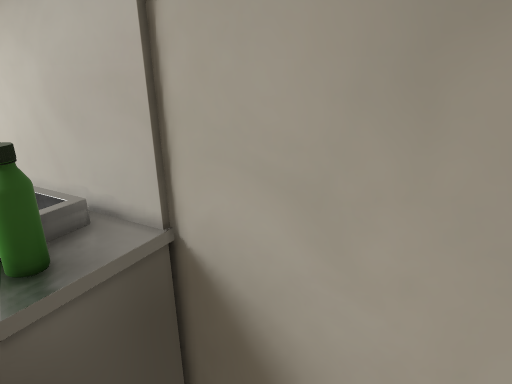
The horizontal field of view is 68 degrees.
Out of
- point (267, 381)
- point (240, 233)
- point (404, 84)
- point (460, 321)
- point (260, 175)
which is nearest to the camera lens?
point (404, 84)

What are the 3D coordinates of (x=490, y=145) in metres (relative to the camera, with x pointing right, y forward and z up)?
(0.291, 0.471, 0.058)

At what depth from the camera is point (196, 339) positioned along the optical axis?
890 mm

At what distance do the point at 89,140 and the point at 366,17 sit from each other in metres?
0.627

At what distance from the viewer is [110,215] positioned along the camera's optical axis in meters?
0.883

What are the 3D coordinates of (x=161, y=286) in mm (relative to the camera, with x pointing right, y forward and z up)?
(-205, 823, -205)

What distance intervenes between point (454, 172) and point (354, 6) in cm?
25.6

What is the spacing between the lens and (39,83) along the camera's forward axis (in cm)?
87.1

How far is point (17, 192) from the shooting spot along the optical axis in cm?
59.6

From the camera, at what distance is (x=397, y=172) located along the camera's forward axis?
539 mm

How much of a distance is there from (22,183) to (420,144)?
603 millimetres

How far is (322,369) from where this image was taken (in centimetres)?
72.0

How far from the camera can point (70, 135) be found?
87.0 centimetres

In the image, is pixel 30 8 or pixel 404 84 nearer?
pixel 404 84

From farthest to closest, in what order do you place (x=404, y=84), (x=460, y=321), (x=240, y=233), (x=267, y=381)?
(x=267, y=381) → (x=240, y=233) → (x=460, y=321) → (x=404, y=84)

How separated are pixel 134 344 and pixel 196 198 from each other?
0.328 meters

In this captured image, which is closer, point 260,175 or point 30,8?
point 260,175

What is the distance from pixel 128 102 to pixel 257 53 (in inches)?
11.63

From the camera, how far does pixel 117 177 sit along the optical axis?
829 millimetres

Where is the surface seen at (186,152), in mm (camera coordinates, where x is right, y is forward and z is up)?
(-134, 731, 76)

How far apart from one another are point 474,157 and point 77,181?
32.48 inches

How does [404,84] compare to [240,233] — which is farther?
[240,233]

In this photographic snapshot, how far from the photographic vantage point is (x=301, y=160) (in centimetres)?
61.1
